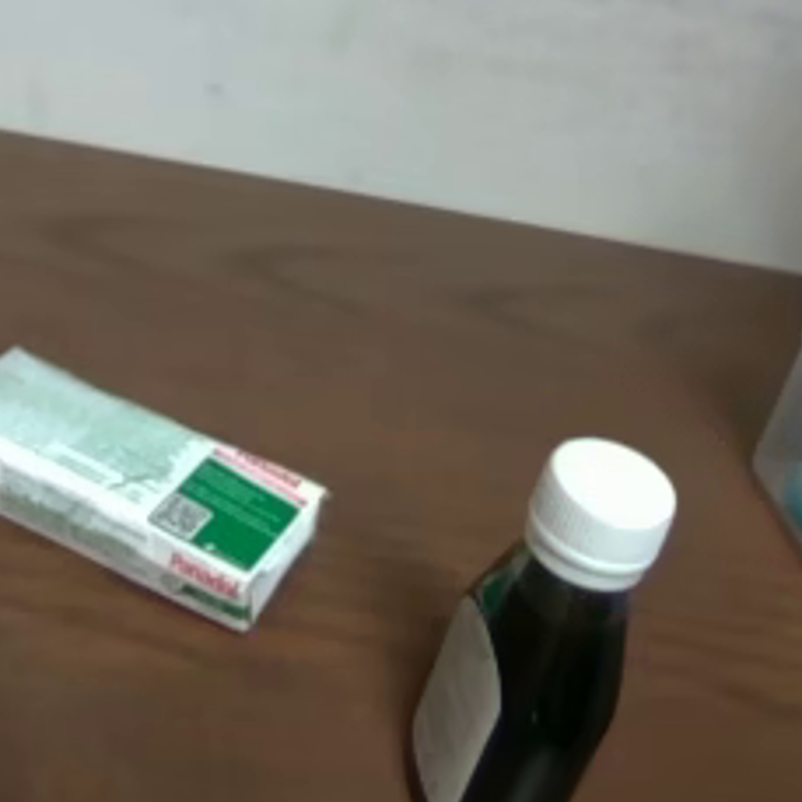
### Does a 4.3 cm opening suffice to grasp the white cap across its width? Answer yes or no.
Yes.

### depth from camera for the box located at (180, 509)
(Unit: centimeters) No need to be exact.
33 cm.

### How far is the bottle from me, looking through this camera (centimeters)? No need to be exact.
26 cm.

